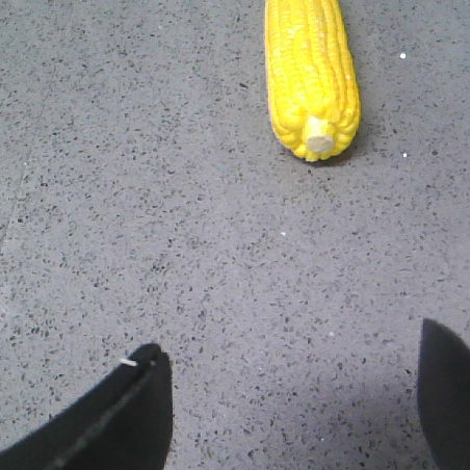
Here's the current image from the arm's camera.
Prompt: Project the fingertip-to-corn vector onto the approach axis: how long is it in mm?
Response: 177 mm.

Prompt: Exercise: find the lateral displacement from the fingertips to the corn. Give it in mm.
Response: 9 mm right.

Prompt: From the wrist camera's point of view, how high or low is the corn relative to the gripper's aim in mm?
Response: 50 mm up.

